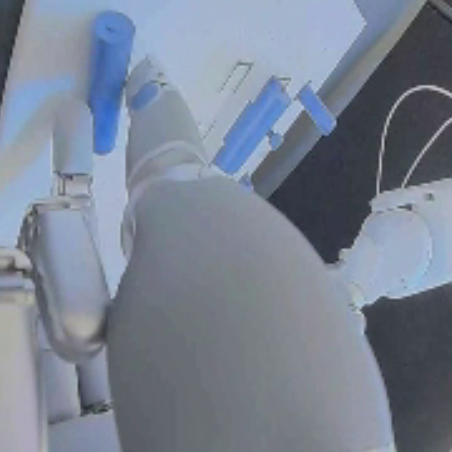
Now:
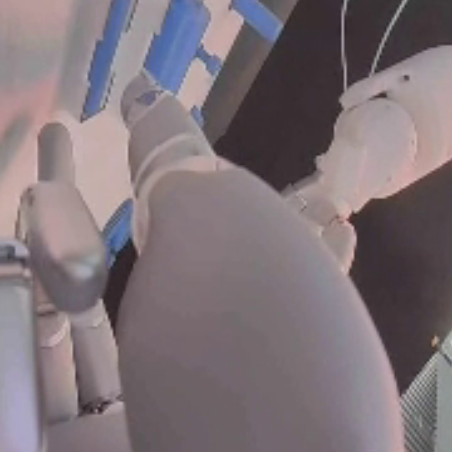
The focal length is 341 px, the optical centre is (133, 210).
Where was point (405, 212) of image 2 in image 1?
[414, 334]
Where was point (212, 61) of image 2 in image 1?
[274, 138]
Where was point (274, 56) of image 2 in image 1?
[322, 149]
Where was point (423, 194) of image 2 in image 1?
[432, 319]
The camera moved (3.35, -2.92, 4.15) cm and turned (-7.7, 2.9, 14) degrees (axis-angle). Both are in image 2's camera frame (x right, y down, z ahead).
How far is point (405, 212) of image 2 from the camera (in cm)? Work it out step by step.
Match in image 1: (414, 334)
Lens distortion: too large to triangulate
Depth ≈ 85.9 cm
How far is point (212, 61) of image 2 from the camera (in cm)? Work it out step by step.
Match in image 1: (274, 138)
Lens distortion: too large to triangulate
Depth ≈ 23.9 cm
